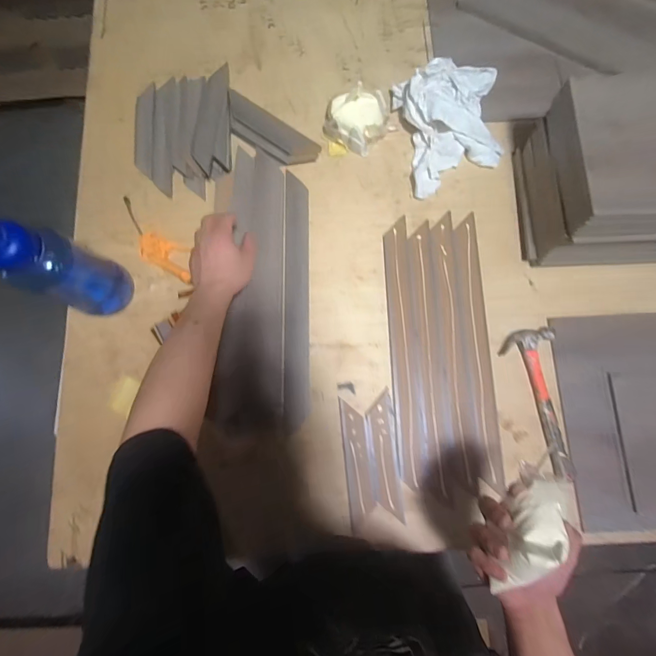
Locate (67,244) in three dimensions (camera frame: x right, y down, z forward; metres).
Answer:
(-0.389, -0.124, 0.512)

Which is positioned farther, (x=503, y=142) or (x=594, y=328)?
(x=503, y=142)

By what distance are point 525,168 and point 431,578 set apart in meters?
0.847

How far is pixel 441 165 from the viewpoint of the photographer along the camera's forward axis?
0.703 m

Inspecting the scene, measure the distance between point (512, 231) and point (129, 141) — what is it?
815mm

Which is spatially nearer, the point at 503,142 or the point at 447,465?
the point at 447,465

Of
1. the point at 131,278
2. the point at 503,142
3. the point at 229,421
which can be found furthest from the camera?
the point at 503,142

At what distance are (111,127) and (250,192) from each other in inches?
13.64

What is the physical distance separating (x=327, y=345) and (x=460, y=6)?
828 millimetres

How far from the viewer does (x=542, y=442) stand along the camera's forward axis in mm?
633

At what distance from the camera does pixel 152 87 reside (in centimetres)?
75.5

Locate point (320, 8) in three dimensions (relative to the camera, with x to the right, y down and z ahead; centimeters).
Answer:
(-1.8, -73.5, 79.3)

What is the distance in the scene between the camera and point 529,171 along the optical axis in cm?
67.3

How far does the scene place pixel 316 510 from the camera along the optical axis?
616 mm

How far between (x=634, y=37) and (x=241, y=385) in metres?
1.138

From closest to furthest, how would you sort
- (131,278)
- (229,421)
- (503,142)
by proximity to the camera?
(229,421)
(131,278)
(503,142)

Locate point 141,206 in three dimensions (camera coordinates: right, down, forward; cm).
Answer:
(-38.0, -24.8, 70.1)

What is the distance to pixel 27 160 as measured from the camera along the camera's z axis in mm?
1814

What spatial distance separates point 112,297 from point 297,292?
0.350 meters

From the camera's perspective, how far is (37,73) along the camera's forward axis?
146.9 cm

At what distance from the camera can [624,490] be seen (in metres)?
0.630

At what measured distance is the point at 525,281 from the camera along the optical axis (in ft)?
2.256

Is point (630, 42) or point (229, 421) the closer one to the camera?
point (229, 421)
